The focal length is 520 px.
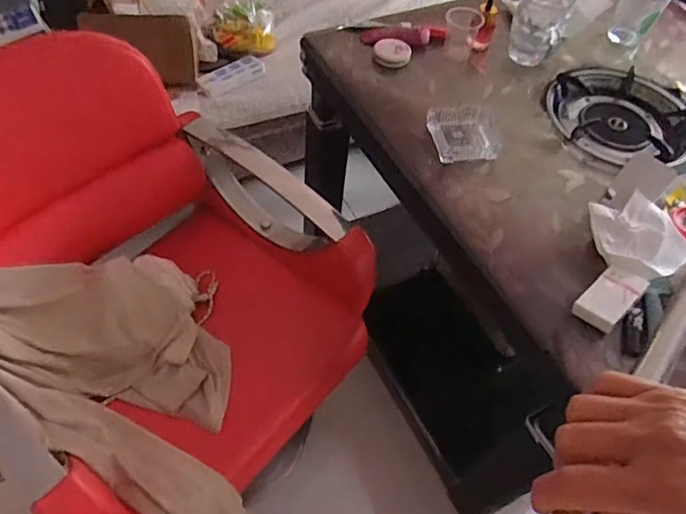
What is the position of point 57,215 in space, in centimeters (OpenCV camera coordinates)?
(-51.3, -7.4, 93.4)

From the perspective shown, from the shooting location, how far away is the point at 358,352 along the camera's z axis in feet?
3.36

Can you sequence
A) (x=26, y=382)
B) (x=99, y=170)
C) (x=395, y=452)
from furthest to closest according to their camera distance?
(x=395, y=452), (x=99, y=170), (x=26, y=382)

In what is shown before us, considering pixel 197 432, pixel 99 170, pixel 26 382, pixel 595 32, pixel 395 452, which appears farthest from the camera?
pixel 395 452

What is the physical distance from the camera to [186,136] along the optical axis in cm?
103.2

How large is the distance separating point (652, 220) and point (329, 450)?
881mm

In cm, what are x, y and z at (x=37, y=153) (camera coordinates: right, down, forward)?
(-50.9, -17.2, 86.5)

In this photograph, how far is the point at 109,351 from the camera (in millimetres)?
896

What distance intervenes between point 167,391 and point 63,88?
1.741ft

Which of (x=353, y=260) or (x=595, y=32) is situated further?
(x=595, y=32)

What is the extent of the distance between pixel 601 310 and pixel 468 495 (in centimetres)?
62.3

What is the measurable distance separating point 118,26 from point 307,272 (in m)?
0.80

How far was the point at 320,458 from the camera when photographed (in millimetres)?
1262

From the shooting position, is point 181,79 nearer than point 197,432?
No

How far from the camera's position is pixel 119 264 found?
93.8 cm

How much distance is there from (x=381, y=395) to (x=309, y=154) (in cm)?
63.0

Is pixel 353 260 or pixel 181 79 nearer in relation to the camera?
pixel 353 260

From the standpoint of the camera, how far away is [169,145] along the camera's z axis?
1.02 meters

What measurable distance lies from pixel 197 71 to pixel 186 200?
0.50m

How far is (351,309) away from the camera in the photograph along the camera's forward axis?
39.24 inches

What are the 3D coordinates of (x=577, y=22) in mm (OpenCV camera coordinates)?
(482, -483, 1068)

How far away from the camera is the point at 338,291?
0.97m

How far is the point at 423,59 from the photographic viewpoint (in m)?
1.01
